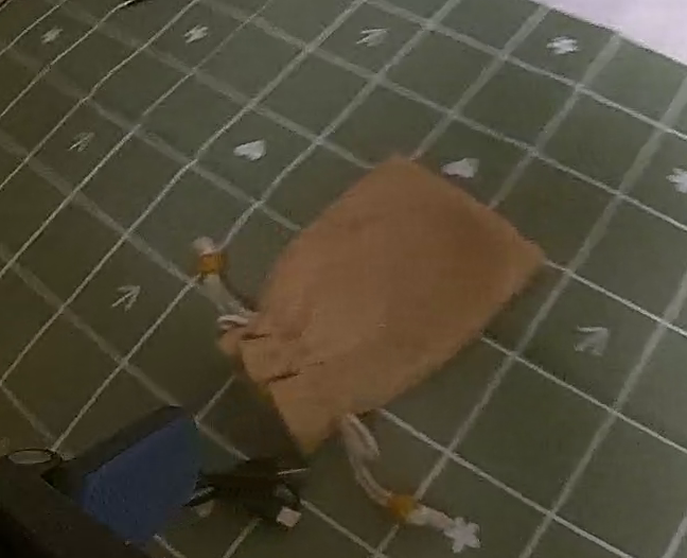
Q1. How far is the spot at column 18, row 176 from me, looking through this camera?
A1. 43.1 cm.

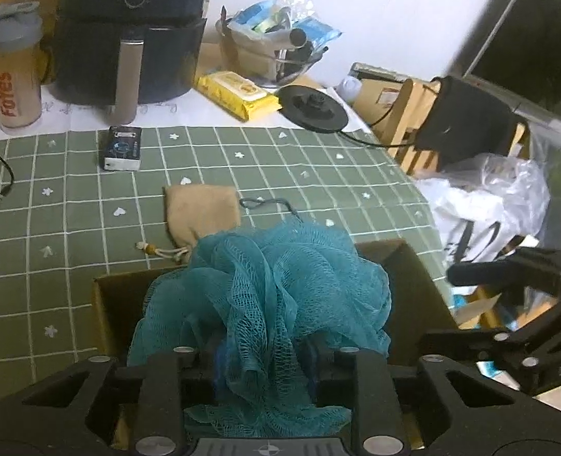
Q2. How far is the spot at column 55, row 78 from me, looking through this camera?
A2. 52.7 cm.

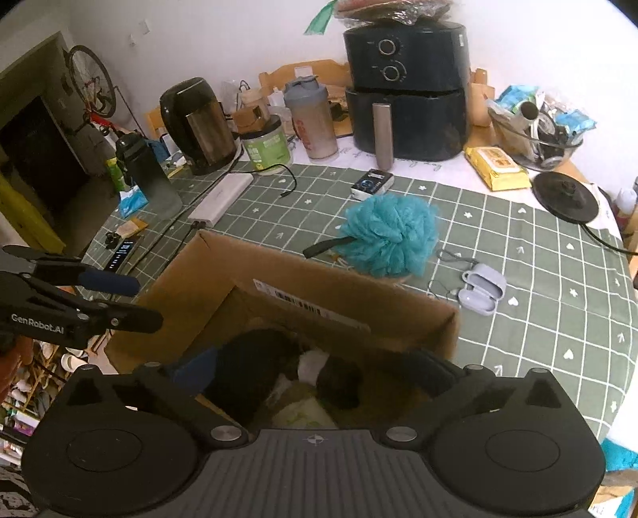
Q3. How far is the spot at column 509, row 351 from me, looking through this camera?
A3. 29.7 cm.

